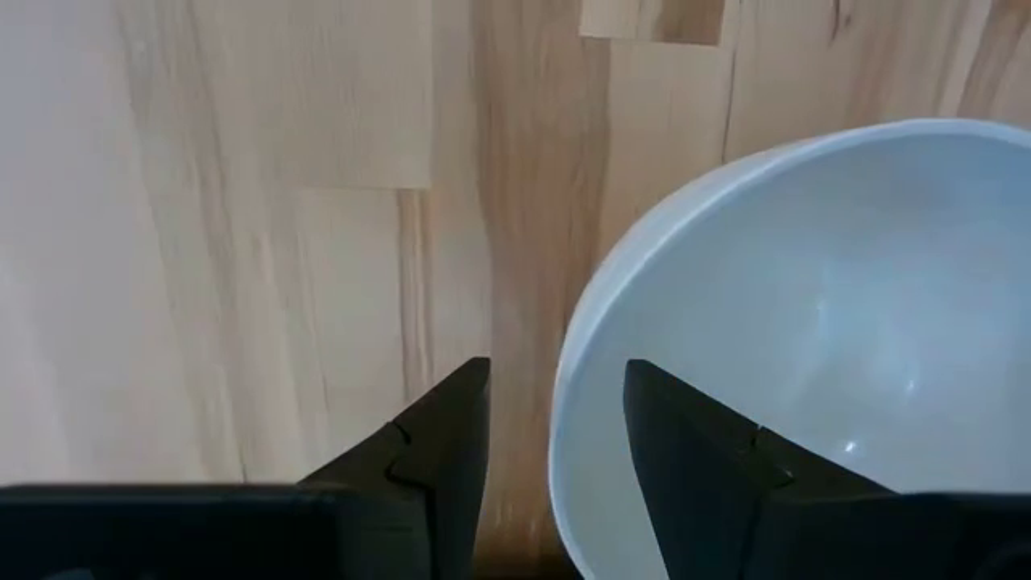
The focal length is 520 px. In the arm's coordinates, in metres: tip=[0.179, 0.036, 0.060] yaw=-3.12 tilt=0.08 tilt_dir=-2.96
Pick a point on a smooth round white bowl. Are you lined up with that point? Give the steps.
Smooth round white bowl: pixel (822, 337)
Where the gripper would land: (564, 376)
Gap right in the image ≈ 0.099 m
Gap up in the image ≈ -0.018 m, after correcting for the viewing angle (in raw pixels, the point is above the landing spot)
Image right, in the arm's axes = (cos(yaw), sin(yaw)) = (cos(-3.12), sin(-3.12)) = (-1.000, -0.022)
Image up, in the arm's axes = (-sin(yaw), cos(yaw)) = (0.022, -1.000)
Move = gap right × image right + gap up × image up = 0.099 × (-1.000, -0.022) + (-0.018) × (0.022, -1.000) = (-0.099, 0.016) m
Goal = tip + move = (0.179, 0.036) + (-0.099, 0.016) = (0.080, 0.052) m
Length of the move = √((-0.099)² + 0.016²) = 0.100 m
Lined up (within 0.02 m)? 0.100 ≥ 0.02, so no
